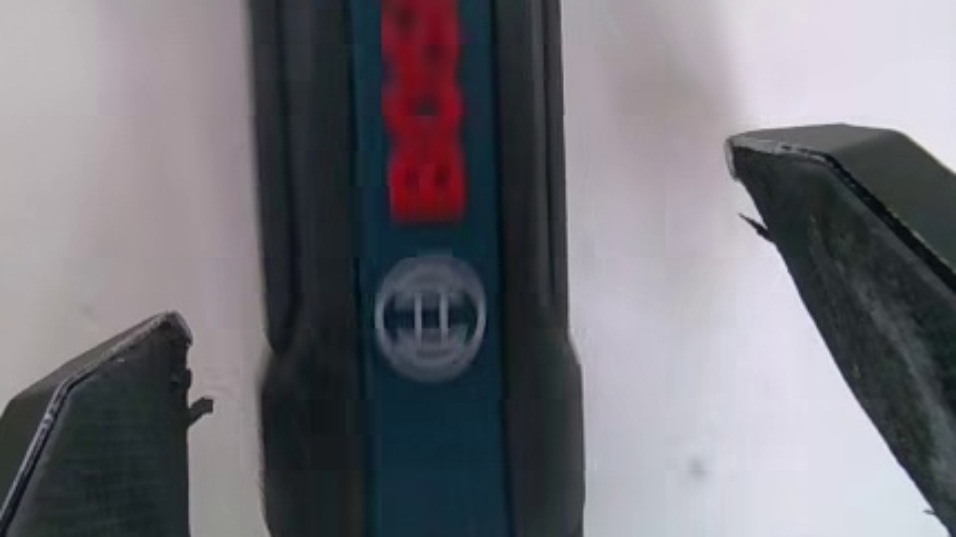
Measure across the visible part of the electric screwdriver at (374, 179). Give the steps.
Real size ≈ 3.1 cm
Opposite edges: (258, 182), (564, 175)
Size in the image = √((564 - 258)² + (182 - 175)²) = 306 px
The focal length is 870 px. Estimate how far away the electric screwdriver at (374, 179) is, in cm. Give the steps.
Distance from the camera = focal length · real size / size in the image = 870 · 3.1 / 306 = 8.8 cm
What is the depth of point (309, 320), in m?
0.087
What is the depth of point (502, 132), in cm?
8.4
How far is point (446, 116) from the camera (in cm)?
8.3
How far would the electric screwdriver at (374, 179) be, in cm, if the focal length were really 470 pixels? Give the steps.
Distance from the camera = focal length · real size / size in the image = 470 · 3.1 / 306 = 4.8 cm
